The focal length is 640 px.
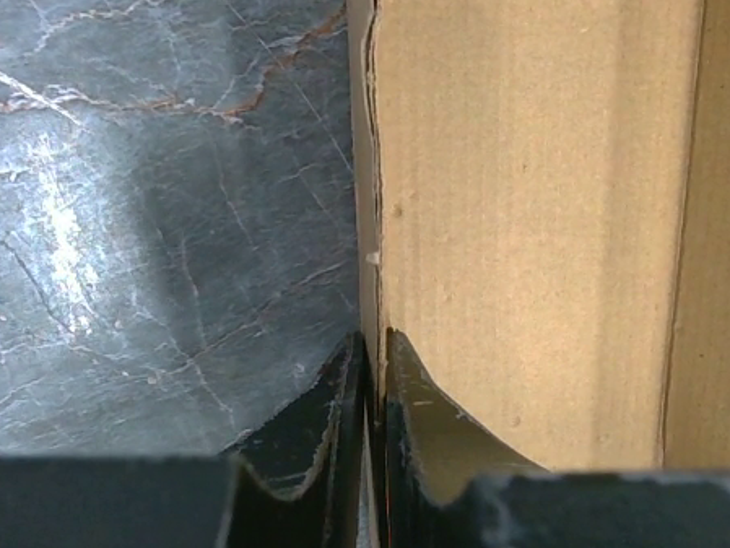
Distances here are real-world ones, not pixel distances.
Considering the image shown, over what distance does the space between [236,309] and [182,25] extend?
0.060m

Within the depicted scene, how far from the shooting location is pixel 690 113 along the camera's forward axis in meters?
0.152

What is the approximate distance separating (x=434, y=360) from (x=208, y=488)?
124 mm

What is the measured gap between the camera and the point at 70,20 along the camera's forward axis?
0.395ft

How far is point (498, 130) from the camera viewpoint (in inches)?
5.64

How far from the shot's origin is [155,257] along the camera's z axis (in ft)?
0.445

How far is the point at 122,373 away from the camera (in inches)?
5.53

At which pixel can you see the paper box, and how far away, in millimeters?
(534,202), 150 millimeters

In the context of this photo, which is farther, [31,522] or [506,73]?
[506,73]

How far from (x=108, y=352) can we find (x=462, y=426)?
0.084 metres

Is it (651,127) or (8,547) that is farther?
(651,127)

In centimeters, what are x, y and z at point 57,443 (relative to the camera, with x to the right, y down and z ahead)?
(-6.7, 3.7, 14.1)

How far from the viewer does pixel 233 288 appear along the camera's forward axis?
14.2cm

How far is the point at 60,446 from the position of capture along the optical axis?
0.141 meters

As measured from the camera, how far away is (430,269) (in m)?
0.150

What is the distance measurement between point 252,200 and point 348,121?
0.027m

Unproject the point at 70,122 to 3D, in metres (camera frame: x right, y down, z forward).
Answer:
(-0.057, -0.030, 0.125)
